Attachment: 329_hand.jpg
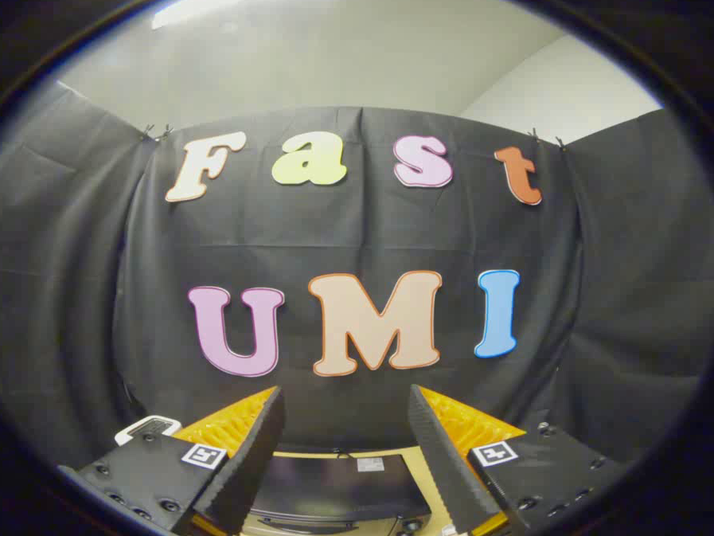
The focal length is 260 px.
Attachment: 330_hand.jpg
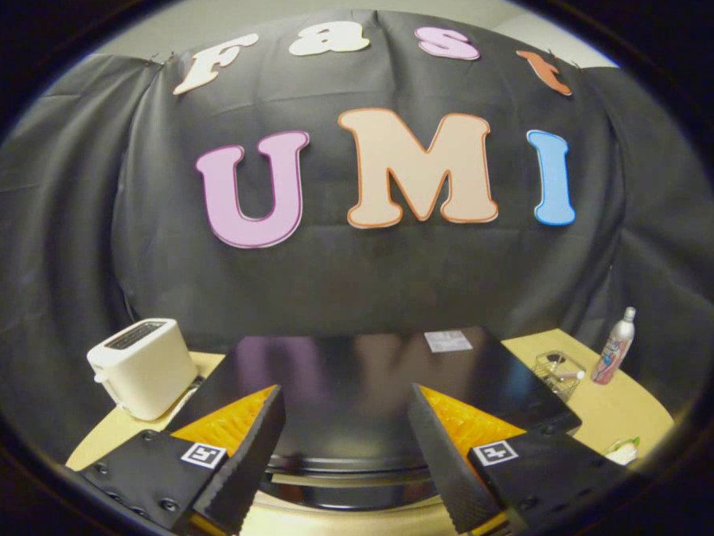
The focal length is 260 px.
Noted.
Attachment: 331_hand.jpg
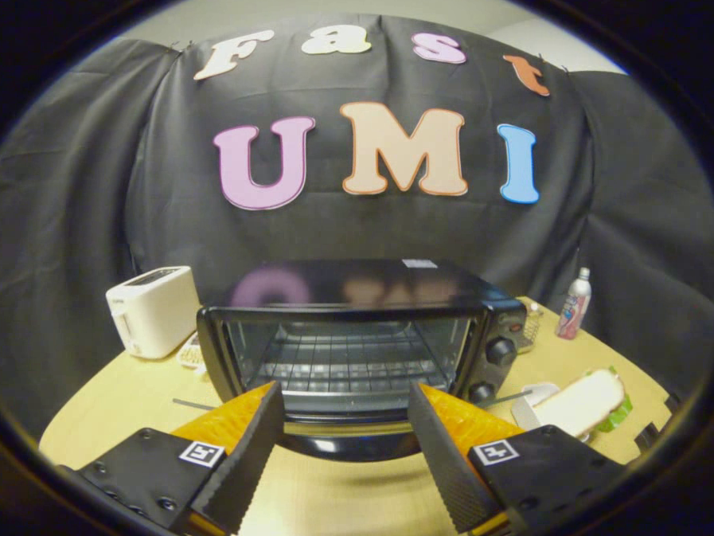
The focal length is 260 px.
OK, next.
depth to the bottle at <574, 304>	44 centimetres
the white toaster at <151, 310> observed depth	35 centimetres
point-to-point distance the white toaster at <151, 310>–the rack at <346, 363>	36 centimetres
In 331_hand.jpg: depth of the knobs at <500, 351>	22 centimetres
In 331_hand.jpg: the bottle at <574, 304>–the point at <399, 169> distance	59 centimetres
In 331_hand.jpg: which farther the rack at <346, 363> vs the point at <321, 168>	The point at <321, 168>
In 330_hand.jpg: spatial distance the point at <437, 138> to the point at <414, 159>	9 centimetres
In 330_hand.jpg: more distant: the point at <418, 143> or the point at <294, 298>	The point at <294, 298>
